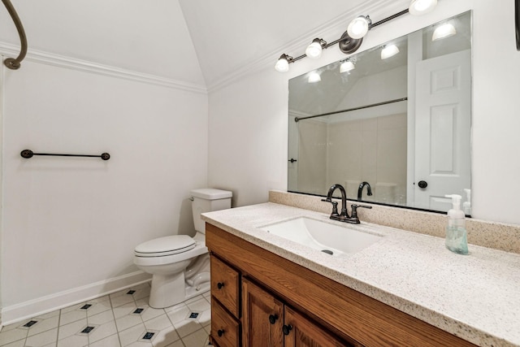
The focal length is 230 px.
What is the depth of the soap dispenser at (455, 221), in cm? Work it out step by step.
Edge pixels: (457, 194), (457, 253)
Physical size ≈ 19.8 cm
Size in the image = 253 − 194 = 59 px
Distance from the camera = focal length × physical size ÷ size in the image = 230 × 19.8 ÷ 59 = 77.2 cm
